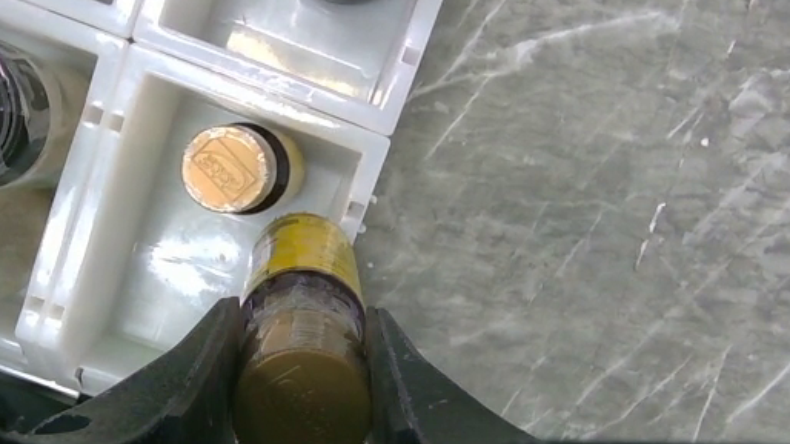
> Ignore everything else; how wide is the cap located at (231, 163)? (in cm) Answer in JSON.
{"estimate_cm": 2.9}
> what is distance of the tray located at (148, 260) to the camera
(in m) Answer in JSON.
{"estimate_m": 0.347}
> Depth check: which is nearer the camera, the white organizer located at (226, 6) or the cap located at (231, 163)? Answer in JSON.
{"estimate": "cap"}
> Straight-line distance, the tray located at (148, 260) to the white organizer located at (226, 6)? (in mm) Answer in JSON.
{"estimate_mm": 149}
